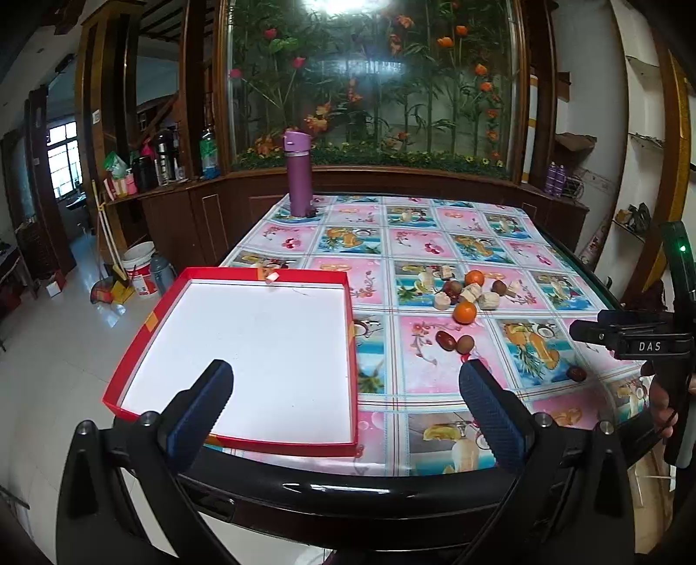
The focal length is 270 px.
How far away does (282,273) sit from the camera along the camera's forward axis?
1.267 feet

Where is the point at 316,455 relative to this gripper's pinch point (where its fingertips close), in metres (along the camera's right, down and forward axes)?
(-0.024, 0.105, 0.058)

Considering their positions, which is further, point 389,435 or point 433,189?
point 433,189

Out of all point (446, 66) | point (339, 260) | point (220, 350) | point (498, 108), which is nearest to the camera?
point (220, 350)

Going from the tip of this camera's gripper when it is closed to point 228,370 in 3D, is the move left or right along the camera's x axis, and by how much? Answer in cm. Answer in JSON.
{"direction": "left", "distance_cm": 4.9}

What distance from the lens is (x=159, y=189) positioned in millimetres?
1278

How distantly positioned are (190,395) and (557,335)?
436 mm

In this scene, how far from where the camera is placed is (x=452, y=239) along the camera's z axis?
0.55m

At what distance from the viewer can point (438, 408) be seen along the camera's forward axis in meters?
0.23

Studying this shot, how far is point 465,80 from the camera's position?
3.524ft

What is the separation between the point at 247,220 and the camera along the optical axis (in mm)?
1527

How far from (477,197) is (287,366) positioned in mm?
1517

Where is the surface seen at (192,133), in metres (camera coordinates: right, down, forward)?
(-0.913, -0.912, 1.215)

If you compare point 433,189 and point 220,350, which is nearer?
point 220,350

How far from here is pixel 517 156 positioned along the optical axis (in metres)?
1.24

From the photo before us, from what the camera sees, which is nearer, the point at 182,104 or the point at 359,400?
the point at 359,400

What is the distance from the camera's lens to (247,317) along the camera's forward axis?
0.33 metres

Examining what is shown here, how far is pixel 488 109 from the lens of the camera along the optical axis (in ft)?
3.80

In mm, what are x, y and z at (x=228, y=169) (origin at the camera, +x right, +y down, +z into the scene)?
(-690, -690, 1369)

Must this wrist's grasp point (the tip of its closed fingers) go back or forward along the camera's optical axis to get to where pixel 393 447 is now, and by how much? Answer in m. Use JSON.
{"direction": "forward", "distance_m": 0.070}

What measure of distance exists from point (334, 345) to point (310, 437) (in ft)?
0.38

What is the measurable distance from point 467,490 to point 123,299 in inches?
88.73

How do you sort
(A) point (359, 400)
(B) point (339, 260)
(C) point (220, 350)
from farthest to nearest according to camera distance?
(B) point (339, 260) → (C) point (220, 350) → (A) point (359, 400)

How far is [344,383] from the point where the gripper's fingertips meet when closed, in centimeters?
14.0

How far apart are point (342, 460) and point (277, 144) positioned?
1.52 m

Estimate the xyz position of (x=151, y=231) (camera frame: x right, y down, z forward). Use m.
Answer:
(-1.271, -0.360, 1.399)

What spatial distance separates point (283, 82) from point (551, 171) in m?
1.66
